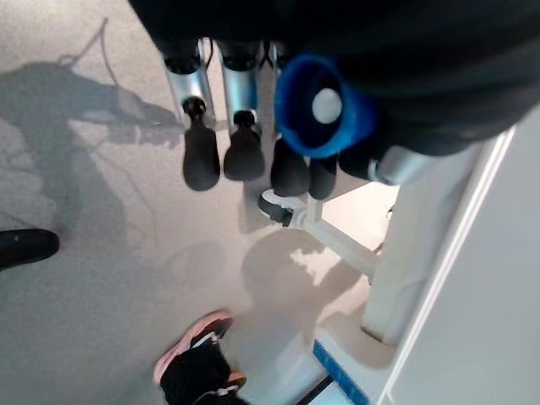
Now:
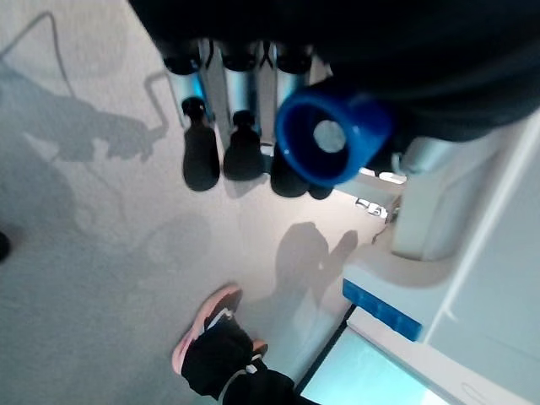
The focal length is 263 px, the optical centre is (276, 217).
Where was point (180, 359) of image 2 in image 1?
[162, 369]
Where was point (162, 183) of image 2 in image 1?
[187, 214]
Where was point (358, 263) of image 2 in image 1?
[329, 330]
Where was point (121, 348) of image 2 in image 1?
[115, 345]
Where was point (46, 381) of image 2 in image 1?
[48, 359]
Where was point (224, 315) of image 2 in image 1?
[210, 338]
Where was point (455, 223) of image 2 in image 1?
[406, 319]
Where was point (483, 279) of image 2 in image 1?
[417, 375]
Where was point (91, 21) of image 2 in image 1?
[165, 89]
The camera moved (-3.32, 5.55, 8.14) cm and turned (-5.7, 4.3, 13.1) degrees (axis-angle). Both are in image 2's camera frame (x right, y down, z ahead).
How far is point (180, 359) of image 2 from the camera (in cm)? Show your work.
In image 1: (162, 369)
Lens distortion: small
Corrected for the turn = (162, 369) rotated by (5.7, -4.3, -13.1) degrees = (179, 363)
Shift in y = 363 − 359 = 4 px, too small to triangulate
Estimated depth ≈ 74.1 cm
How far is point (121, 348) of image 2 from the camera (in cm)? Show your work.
In image 1: (115, 345)
Lens distortion: small
Corrected for the turn = (115, 345) rotated by (5.7, -4.3, -13.1) degrees = (126, 354)
Shift in y = 354 − 348 = 6 px, too small to triangulate
Estimated depth ≈ 61.1 cm
